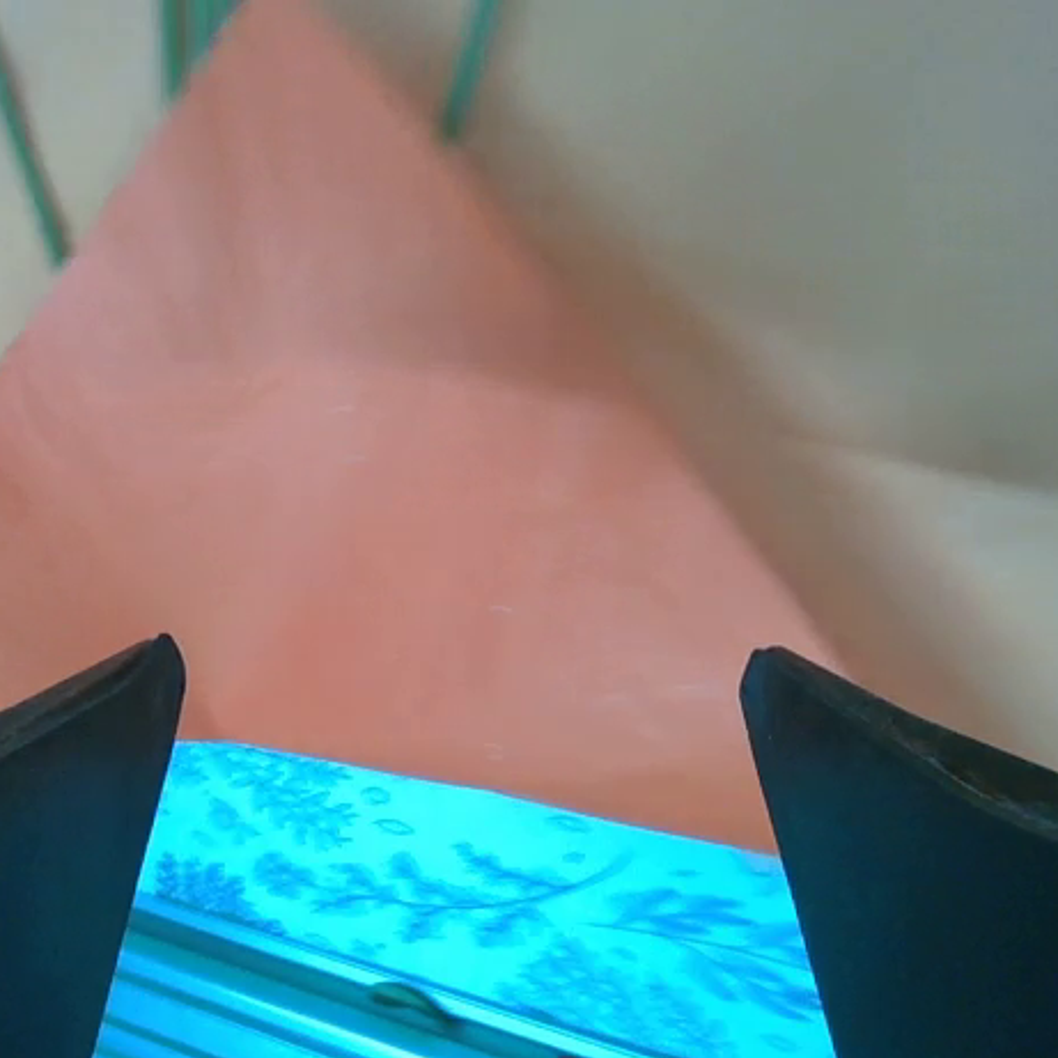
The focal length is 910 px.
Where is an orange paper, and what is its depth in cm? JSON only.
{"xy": [306, 430], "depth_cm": 23.1}
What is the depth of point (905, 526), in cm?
18.7
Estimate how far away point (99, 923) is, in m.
0.116
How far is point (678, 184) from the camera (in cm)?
17.9
